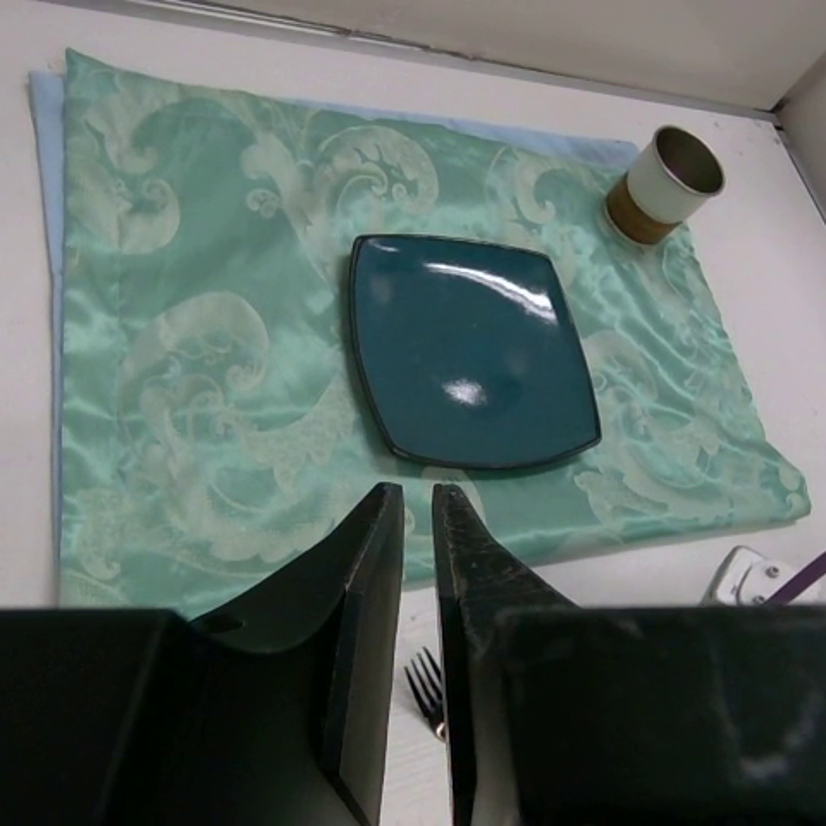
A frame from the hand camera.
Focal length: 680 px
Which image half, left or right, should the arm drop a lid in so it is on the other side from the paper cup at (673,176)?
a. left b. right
a
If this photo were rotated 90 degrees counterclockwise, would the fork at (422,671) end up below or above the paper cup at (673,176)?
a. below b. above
a
